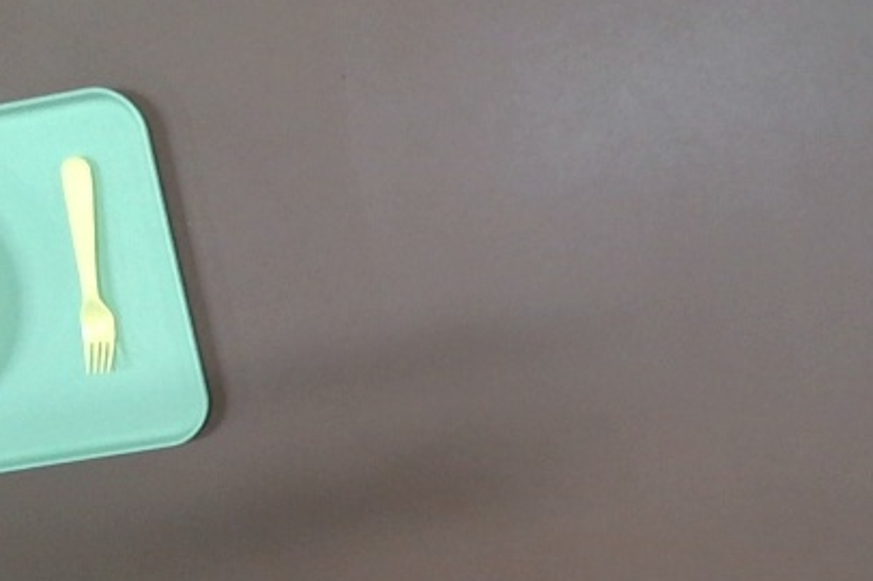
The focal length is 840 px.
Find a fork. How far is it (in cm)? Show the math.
Position in the image: (99, 323)
Opposite edges: (76, 157), (103, 370)
Size in the image = sqrt((103 - 76)**2 + (370 - 157)**2) = 215 px
Actual size ~ 15.7 cm
Depth = focal length * actual size / size in the image = 840 * 15.7 / 215 = 61.3 cm
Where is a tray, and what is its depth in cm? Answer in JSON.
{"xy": [22, 409], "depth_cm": 63.4}
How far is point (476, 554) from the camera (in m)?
0.647
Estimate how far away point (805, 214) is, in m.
0.593
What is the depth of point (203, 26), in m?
0.585
